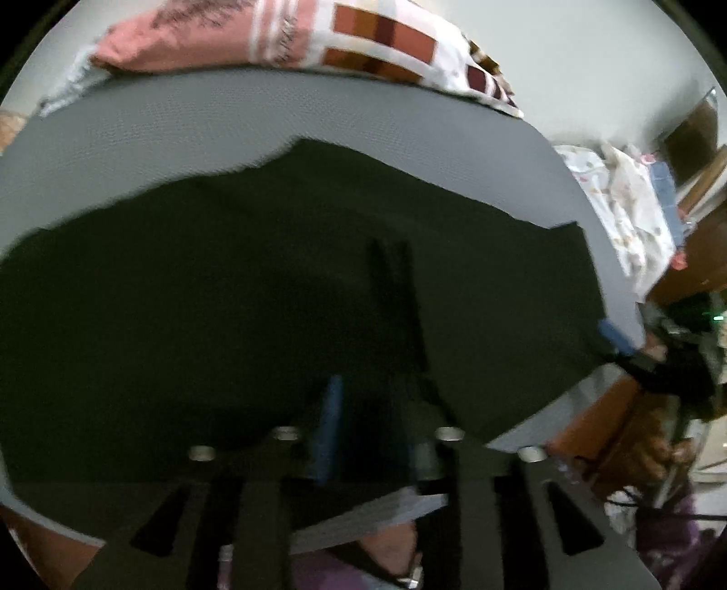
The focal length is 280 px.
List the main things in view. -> Black cloth, grey surface, patterned fabrics, white cloth, gripper parts, wooden floor
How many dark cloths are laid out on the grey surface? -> One
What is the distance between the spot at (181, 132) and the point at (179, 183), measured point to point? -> 0.089 m
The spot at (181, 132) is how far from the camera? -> 0.182 m
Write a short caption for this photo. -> Black fabric spread out in front of a gripper
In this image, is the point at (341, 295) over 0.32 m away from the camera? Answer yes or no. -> no
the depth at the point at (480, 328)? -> 0.179 m
